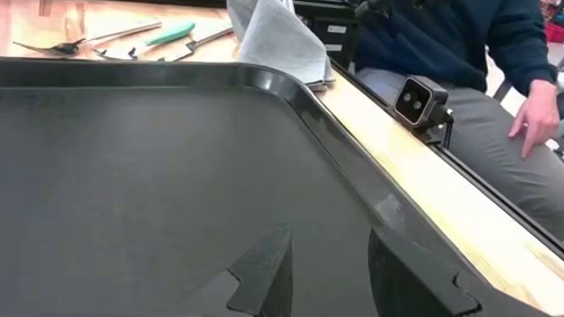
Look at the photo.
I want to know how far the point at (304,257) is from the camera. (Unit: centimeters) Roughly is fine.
Its depth is about 25 centimeters.
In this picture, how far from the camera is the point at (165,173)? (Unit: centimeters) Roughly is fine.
Its depth is about 30 centimeters.
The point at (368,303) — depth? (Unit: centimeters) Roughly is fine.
About 22 centimeters from the camera.
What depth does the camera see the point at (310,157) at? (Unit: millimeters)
It's roughly 348 millimeters from the lens.
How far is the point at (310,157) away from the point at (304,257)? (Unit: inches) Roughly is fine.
5 inches or so.
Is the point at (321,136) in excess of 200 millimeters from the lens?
Yes
